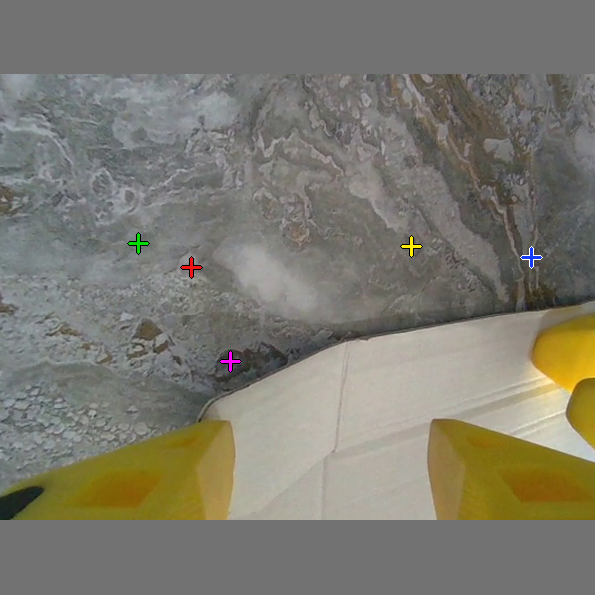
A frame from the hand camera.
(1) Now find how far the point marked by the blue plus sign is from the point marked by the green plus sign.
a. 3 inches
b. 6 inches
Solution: b.
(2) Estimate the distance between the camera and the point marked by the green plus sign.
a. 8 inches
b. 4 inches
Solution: b.
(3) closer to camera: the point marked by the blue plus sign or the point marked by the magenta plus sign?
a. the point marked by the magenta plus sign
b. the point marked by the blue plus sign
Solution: a.
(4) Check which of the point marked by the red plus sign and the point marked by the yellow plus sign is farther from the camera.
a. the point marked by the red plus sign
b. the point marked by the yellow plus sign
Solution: b.
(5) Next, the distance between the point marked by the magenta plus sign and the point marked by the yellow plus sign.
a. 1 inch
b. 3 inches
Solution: b.
